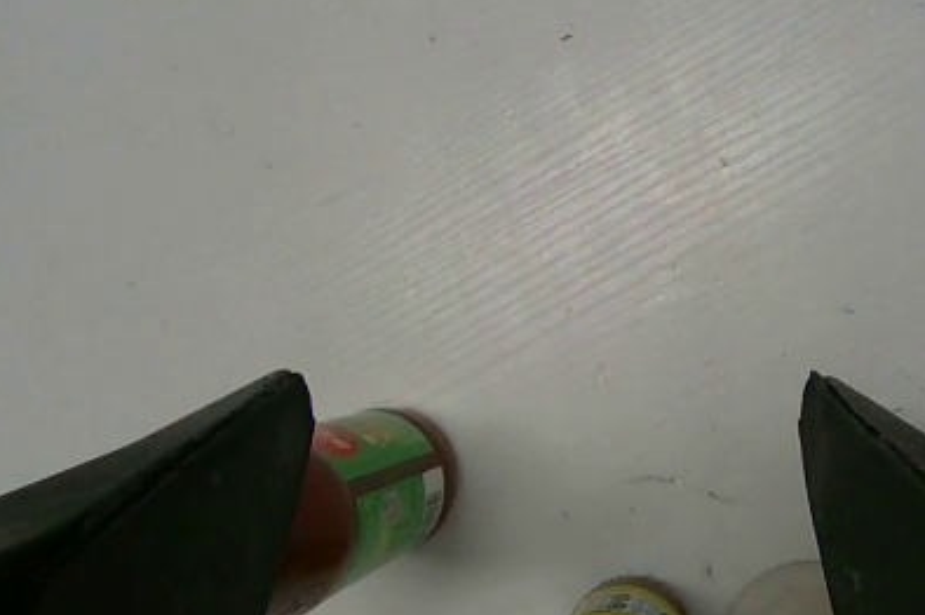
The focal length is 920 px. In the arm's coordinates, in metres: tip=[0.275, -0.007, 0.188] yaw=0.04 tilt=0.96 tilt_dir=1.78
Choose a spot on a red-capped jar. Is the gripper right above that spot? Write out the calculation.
Red-capped jar: at (381, 475)
Going straight down, the gripper lands at: (694, 370)
Error right in the image ≈ -0.089 m
Error up in the image ≈ -0.032 m
Image right, in the arm's axes = (cos(yaw), sin(yaw)) = (cos(0.04), sin(0.04)) = (0.999, 0.040)
Image up, in the arm's axes = (-sin(yaw), cos(yaw)) = (-0.040, 0.999)
Move = error right × image right + error up × image up = -0.089 × (0.999, 0.040) + (-0.032) × (-0.040, 0.999) = (-0.088, -0.036) m
Goal = tip + move = (0.275, -0.007) + (-0.088, -0.036) = (0.187, -0.043) m
Distance to move = √((-0.088)² + (-0.036)²) = 0.095 m
Lined up (within 0.02 m)? 0.095 ≥ 0.02, so no
